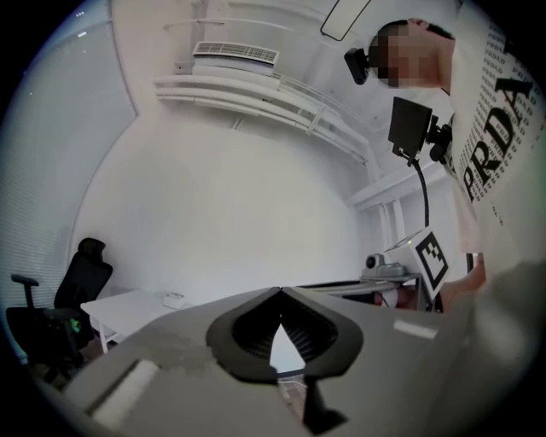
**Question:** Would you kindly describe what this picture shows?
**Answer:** A wide-angle view from a gripper shows a white room with a black office chair and a white table on the left, and a person in a white printed top beside some equipment on the right.

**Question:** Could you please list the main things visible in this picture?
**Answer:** Office chair, white table, person, gripper, fiducial marker, wall-mounted vent

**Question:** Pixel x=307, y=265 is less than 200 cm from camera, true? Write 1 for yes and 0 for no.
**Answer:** 1

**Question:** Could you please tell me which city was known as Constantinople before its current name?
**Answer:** Istanbul

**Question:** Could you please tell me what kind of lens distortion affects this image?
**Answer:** Strong fisheye distortion with dark corners

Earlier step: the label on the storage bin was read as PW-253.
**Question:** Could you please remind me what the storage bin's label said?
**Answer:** PW-253

